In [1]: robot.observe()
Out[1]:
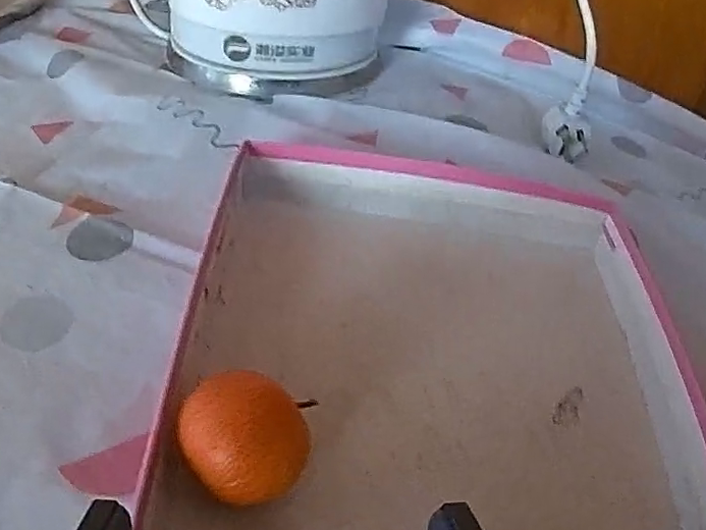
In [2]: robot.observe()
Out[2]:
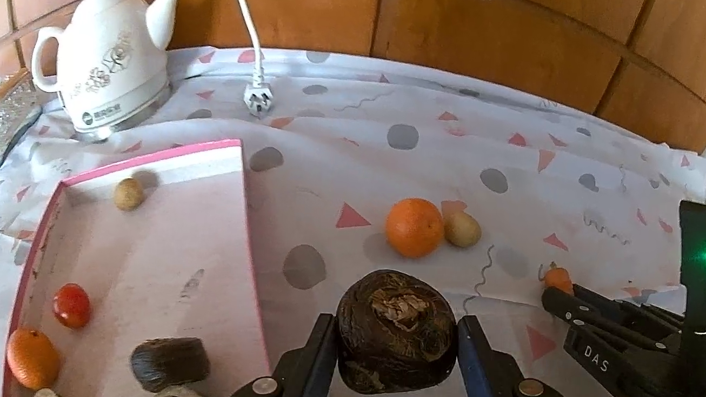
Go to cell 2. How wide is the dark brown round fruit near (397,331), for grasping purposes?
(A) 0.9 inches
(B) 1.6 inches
(B) 1.6 inches

